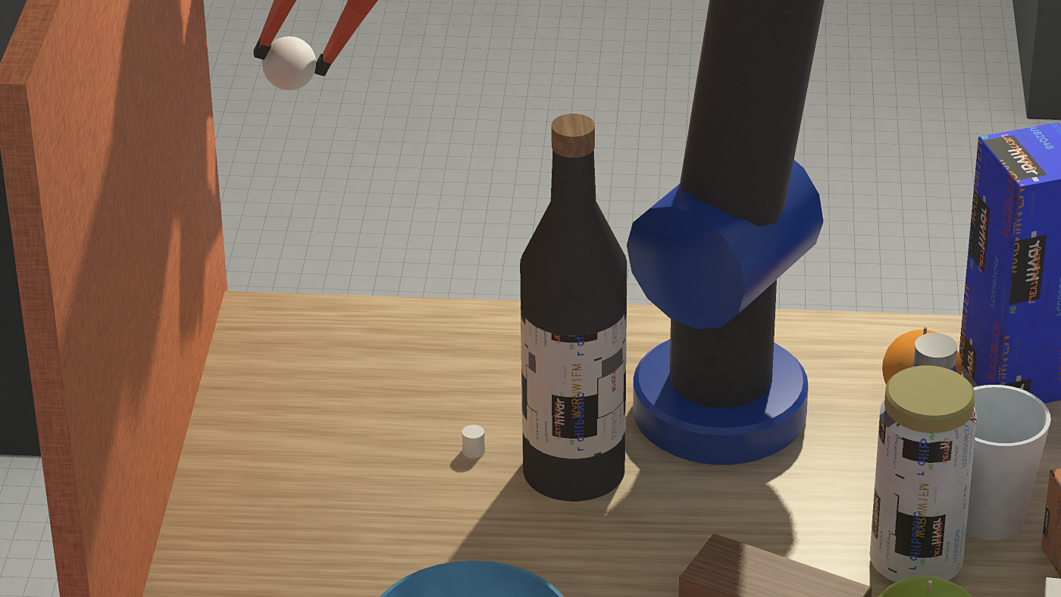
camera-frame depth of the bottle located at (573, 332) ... 7 feet
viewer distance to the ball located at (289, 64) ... 8 feet
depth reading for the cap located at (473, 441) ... 7 feet
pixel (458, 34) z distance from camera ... 13 feet
